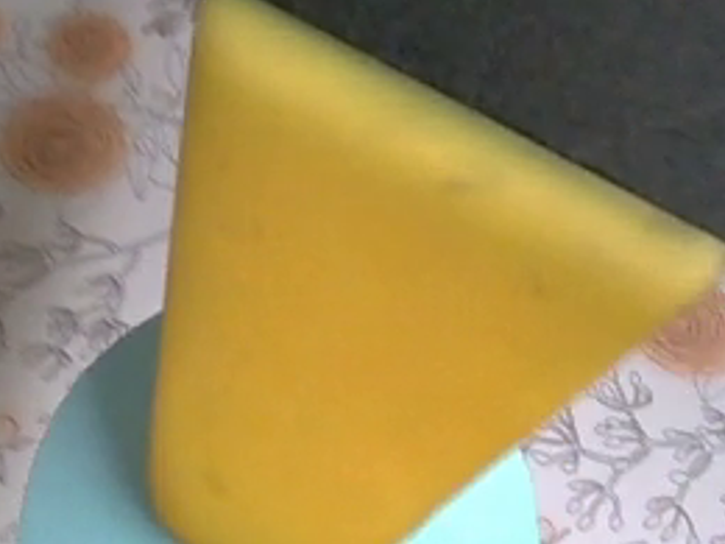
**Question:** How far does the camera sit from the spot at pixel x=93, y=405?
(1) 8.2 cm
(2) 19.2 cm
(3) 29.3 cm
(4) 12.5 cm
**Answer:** (1) 8.2 cm

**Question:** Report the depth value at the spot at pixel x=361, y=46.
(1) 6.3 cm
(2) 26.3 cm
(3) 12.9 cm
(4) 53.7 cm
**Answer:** (1) 6.3 cm

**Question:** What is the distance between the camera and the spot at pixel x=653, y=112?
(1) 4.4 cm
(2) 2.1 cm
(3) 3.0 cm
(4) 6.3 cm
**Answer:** (4) 6.3 cm

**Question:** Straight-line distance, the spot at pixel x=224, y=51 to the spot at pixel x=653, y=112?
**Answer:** 2.5 cm

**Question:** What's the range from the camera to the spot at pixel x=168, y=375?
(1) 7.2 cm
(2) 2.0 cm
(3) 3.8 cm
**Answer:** (1) 7.2 cm

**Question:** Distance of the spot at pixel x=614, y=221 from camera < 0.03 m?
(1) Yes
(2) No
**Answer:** (2) No

